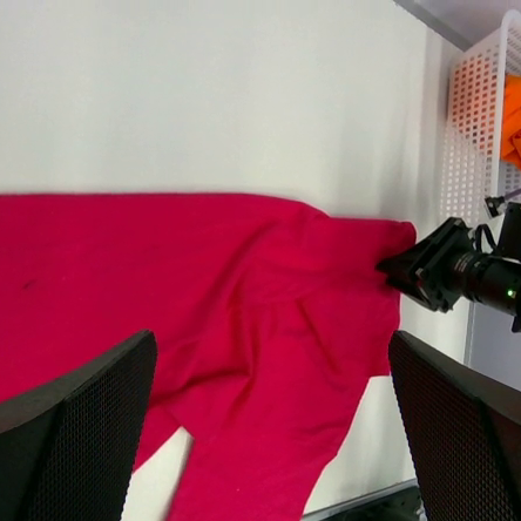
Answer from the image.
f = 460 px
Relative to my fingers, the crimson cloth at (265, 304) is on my left.
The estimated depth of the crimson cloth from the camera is 0.517 metres.
